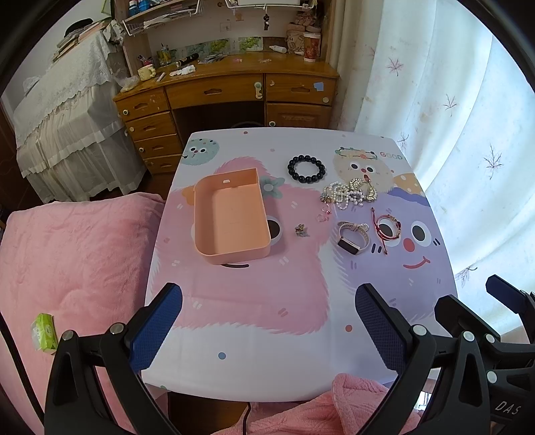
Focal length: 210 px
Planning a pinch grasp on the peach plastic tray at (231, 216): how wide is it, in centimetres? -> 14.0 centimetres.
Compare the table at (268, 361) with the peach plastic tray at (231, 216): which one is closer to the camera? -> The table.
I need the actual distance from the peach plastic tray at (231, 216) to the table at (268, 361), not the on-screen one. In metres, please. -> 0.281 metres.
